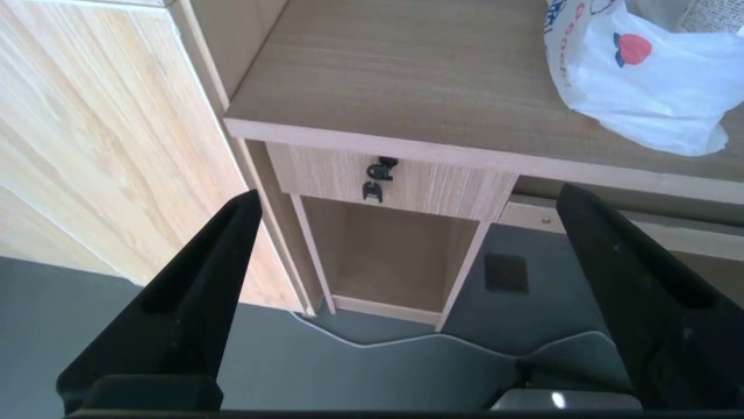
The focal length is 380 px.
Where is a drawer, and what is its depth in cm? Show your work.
Location: (433, 187)
Opposite edges: (274, 167), (499, 197)
Span in the image = sqrt((499 - 274)^2 + (197 - 167)^2) = 227 px
Real span ≈ 25.9 cm
Distance = focal length * real span / span in the image = 380 * 25.9 / 227 = 43.4 cm
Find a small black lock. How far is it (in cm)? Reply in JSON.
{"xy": [370, 187], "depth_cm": 41.3}
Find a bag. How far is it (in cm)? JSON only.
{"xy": [652, 79], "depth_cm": 28.8}
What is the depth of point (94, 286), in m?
0.990
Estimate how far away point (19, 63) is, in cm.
36.8
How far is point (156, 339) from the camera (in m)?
0.075
